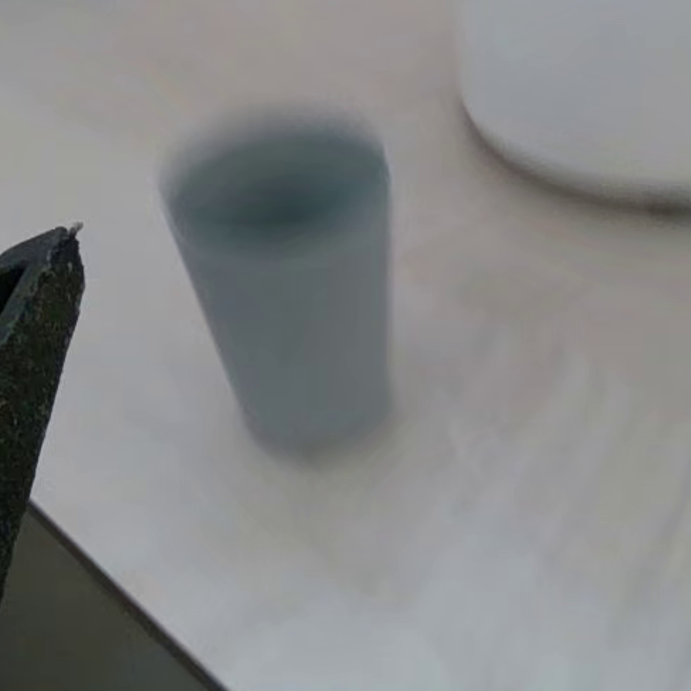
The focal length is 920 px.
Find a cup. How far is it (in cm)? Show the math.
Pixel: (279, 184)
Edges: (258, 120), (346, 442)
Span in the image = √((346 − 258)² + (442 − 120)²) = 334 px
Actual span ≈ 12.9 cm
Distance = focal length × actual span ÷ span in the image = 920 × 12.9 ÷ 334 = 35.5 cm
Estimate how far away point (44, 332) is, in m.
0.117
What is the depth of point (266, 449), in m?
0.370
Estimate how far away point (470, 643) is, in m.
0.299
